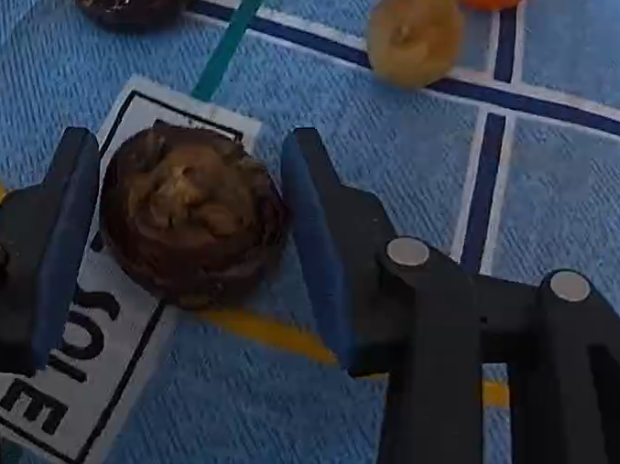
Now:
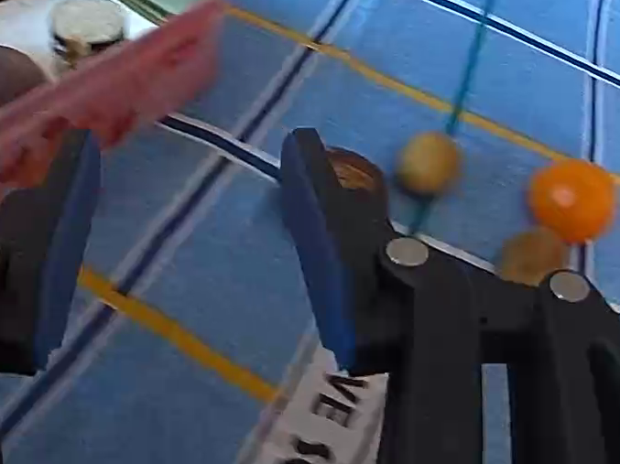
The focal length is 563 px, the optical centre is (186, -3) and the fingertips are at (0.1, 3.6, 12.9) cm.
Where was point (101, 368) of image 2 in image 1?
out of view
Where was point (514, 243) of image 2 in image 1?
[385, 4]
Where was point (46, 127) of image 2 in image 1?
out of view
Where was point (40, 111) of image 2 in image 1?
out of view
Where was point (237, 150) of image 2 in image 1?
out of view
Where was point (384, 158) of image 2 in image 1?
out of view
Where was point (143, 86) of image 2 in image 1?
out of view
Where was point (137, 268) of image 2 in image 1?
out of view
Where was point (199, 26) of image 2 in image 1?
out of view
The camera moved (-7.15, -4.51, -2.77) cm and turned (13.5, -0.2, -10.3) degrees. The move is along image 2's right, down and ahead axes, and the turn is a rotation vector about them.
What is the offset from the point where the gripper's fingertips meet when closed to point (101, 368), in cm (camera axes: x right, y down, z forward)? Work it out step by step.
Same point in image 1: out of view, so can't triangulate
Depth ≈ 13.9 cm
Right of the camera ≈ -2.5 cm
Down from the camera ≈ 11.0 cm
From the fingertips = (right, down, depth) − fingertips = (-2.5, 11.0, 13.9) − (0.1, 3.6, 12.9) = (-2.6, 7.4, 1.0) cm
If I closed now, would that point be between the fingertips? no
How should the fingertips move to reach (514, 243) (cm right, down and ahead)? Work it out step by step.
Same point in image 1: (385, 4)
Lens distortion: too large to triangulate
Depth ≈ 16.4 cm
Right of the camera ≈ 11.9 cm
Down from the camera ≈ 8.9 cm
From the fingertips = (right, down, depth) − fingertips = (11.9, 8.9, 16.4) − (0.1, 3.6, 12.9) = (11.8, 5.3, 3.5) cm
If I closed now, would that point be between the fingertips? no
